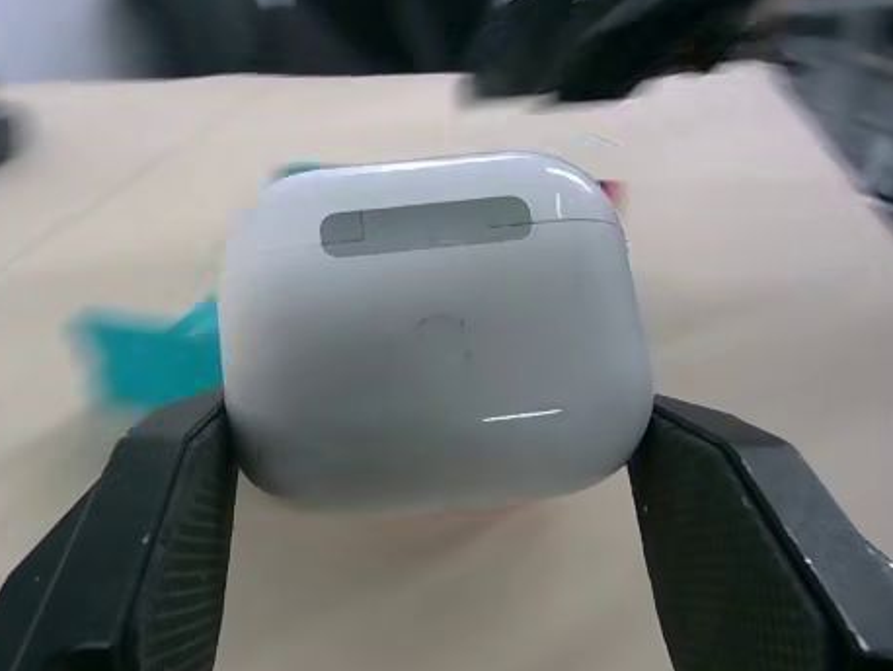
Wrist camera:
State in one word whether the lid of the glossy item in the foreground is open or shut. Shut
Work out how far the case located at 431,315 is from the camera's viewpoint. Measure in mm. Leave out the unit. 87
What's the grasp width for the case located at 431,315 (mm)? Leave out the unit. 50
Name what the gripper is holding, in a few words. a white earbud case
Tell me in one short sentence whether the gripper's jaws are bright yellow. No, the gripper's jaws are black.
